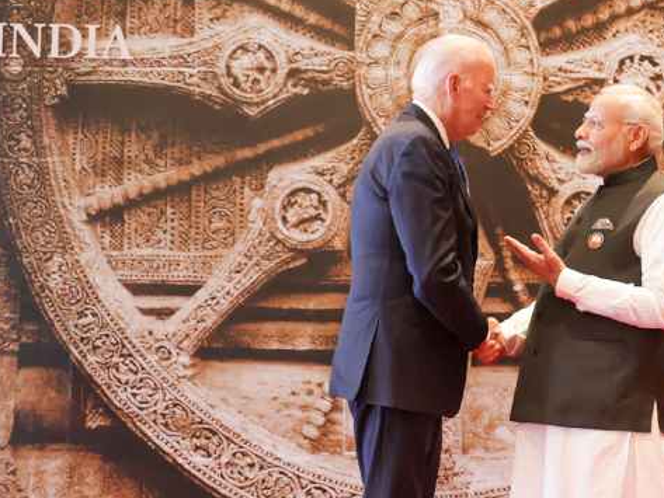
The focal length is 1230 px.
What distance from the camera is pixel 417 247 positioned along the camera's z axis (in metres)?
2.81

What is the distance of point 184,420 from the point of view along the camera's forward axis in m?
4.05

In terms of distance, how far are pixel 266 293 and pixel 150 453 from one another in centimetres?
64

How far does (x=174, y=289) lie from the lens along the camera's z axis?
165 inches

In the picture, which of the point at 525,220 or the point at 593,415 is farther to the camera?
the point at 525,220

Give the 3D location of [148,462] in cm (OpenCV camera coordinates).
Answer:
(-60, 70, 418)

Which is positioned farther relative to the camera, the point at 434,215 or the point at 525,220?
the point at 525,220

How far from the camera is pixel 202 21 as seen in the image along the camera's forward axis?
4.18 m

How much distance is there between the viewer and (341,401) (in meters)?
4.13

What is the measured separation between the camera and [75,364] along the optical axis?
4.14 metres

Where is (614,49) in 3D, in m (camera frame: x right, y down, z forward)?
(0.93, -0.66, 3.99)

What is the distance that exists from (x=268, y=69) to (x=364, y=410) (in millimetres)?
1490

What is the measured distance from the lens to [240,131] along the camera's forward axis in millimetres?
4157

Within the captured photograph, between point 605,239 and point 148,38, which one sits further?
point 148,38

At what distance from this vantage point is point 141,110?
419cm

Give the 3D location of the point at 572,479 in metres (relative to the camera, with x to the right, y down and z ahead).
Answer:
(0.56, 0.54, 2.87)

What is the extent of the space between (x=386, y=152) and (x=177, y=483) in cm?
173

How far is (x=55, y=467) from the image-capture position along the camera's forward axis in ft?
13.8

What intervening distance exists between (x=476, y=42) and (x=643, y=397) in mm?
959

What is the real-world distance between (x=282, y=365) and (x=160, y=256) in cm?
54

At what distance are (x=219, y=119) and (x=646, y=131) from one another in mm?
1660
